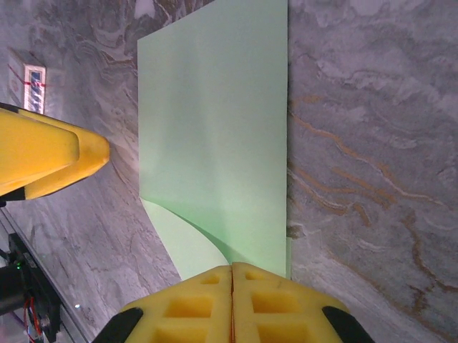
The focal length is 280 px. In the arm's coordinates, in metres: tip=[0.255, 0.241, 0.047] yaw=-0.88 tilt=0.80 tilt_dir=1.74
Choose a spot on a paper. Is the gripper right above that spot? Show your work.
Paper: at (215, 128)
Where the gripper would land: (282, 251)
Offset right in the picture ≈ -0.036 m
Offset up in the picture ≈ 0.053 m
Picture right, in the arm's axes = (cos(yaw), sin(yaw)) = (cos(-0.88), sin(-0.88)) = (0.637, -0.771)
Picture up, in the arm's axes = (-sin(yaw), cos(yaw)) = (0.771, 0.637)
Move = offset right * picture right + offset up * picture up = -0.036 * (0.637, -0.771) + 0.053 * (0.771, 0.637) = (0.018, 0.062) m
Goal = tip + move = (0.255, 0.241) + (0.018, 0.062) = (0.273, 0.303) m
Length of the move = sqrt(0.018^2 + 0.062^2) = 0.065 m
Lined up (within 0.02 m)? 0.065 >= 0.02, so no
